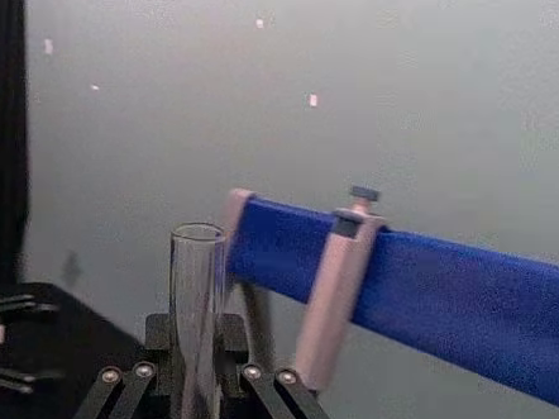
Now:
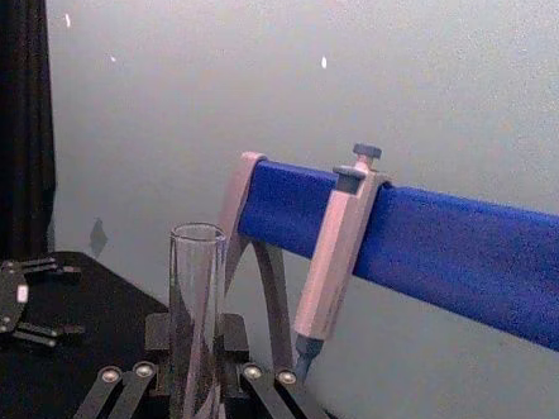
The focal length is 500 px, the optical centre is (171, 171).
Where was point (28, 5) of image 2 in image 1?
[8, 29]
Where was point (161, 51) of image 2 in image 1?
[145, 81]
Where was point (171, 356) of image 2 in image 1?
on the gripper
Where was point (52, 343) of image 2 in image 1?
[26, 389]
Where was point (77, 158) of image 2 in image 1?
[53, 186]
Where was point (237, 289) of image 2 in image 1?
hidden
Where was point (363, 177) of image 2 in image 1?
[362, 221]
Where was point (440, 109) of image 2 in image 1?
[433, 151]
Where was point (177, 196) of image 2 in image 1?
[158, 229]
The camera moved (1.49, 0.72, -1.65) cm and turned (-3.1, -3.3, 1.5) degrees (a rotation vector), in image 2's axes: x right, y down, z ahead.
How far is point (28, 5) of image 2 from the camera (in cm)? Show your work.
Same point in image 1: (8, 29)
Lens distortion: small
Corrected for the turn = (8, 29) rotated by (3.1, 3.3, -1.5) degrees = (33, 6)
Shift in x = 33 - 28 = 5 px, too small to triangulate
Estimated depth ≈ 101.7 cm
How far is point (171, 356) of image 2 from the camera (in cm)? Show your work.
Same point in image 1: it moves with the camera, so can't triangulate
Estimated depth ≈ 14.2 cm
